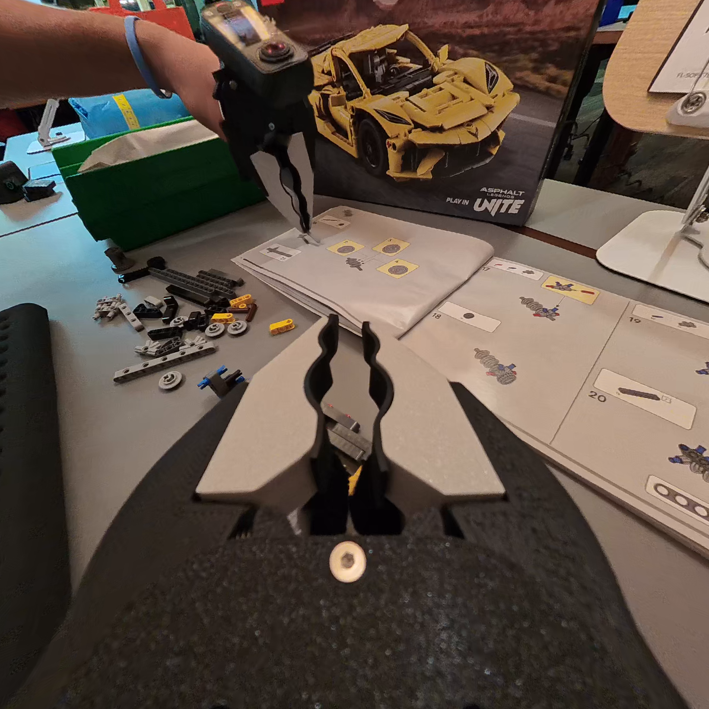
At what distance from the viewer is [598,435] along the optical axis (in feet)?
0.635

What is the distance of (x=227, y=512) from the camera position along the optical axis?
0.060 meters

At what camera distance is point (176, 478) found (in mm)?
67

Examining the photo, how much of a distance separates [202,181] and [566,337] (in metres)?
0.503

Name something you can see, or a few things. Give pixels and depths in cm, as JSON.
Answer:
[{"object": "black mat", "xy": [23, 423], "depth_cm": 22.1}, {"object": "green bin", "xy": [150, 198], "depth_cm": 41.1}, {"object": "booklet", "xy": [382, 291], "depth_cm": 29.7}, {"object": "small grey assembly", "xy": [346, 430], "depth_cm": 20.7}]

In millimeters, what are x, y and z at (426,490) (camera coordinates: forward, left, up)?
(65, -15, -30)

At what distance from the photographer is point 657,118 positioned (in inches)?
9.24

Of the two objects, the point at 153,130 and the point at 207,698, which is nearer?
the point at 207,698

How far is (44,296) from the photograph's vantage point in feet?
1.218

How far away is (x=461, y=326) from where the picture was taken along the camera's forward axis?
0.269m

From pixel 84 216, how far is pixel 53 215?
30.3 centimetres

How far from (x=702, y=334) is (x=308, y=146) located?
399 mm

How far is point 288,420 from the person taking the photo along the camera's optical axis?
3.20 inches

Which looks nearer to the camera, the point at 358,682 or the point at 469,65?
the point at 358,682

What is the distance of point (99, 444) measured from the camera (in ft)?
0.737

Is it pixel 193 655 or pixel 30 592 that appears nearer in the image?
pixel 193 655

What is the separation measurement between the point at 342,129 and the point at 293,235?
165mm

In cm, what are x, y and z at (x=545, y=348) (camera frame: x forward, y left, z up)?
(24.5, -15.5, 0.5)
